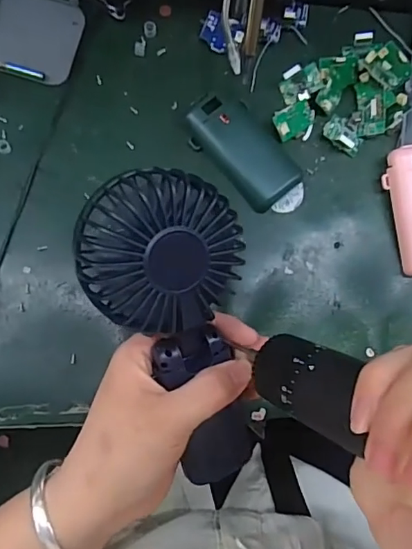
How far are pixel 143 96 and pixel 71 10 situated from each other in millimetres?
85

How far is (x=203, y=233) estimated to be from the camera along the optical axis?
0.814ft

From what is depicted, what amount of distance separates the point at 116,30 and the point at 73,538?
33.9cm

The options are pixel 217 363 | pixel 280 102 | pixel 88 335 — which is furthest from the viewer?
pixel 280 102

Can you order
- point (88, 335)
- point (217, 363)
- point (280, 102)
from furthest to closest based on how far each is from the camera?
point (280, 102) → point (88, 335) → point (217, 363)

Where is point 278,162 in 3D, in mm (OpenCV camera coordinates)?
(52, -82, 362)

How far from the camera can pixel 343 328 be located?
0.36 meters

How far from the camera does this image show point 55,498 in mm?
260

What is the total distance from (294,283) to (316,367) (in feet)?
0.51

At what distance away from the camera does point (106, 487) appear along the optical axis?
251 mm

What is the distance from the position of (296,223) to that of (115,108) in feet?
0.52

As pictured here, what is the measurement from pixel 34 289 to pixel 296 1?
29.0 cm

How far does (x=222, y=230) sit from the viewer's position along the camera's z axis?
25.3cm

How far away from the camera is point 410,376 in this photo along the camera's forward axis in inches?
6.52

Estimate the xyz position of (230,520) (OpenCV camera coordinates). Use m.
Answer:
(0.015, 0.157, 0.315)

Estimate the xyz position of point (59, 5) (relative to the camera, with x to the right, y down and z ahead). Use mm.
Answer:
(-109, -200, 371)

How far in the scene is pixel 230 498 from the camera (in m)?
0.39

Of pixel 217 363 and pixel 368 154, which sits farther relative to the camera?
pixel 368 154

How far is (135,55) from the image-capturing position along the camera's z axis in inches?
14.60

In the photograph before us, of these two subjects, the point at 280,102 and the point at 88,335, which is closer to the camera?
the point at 88,335

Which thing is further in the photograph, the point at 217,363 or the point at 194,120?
the point at 194,120

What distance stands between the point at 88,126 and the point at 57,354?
16.5 centimetres

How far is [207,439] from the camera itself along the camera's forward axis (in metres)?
0.31
